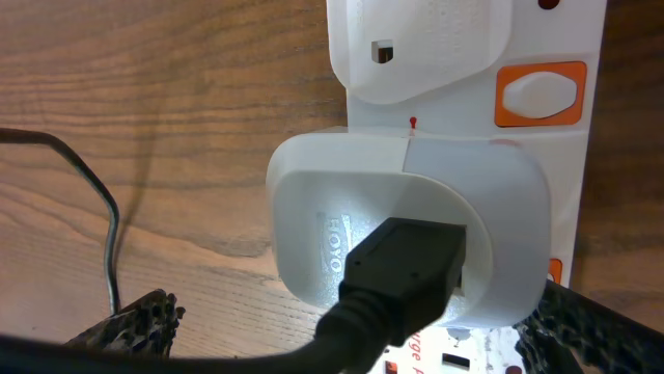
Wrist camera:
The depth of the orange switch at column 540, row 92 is 0.085m.
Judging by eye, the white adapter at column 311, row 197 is 0.082m from the camera.
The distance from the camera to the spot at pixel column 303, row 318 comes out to 0.172m.
